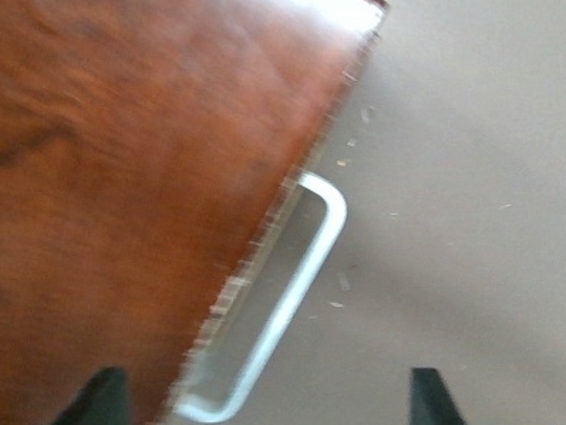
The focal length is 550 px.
the handle at pixel (290,302) depth from viewpoint:
47.8 cm
